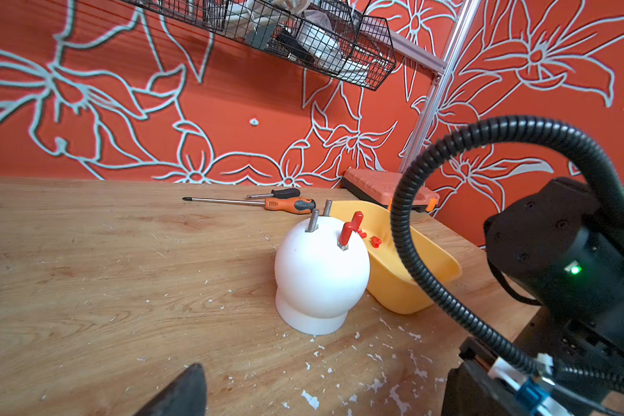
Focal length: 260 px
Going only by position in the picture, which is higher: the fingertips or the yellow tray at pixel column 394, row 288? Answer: the yellow tray at pixel column 394, row 288
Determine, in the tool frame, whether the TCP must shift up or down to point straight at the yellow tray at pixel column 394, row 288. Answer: down
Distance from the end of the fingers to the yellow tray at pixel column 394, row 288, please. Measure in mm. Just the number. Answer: 284
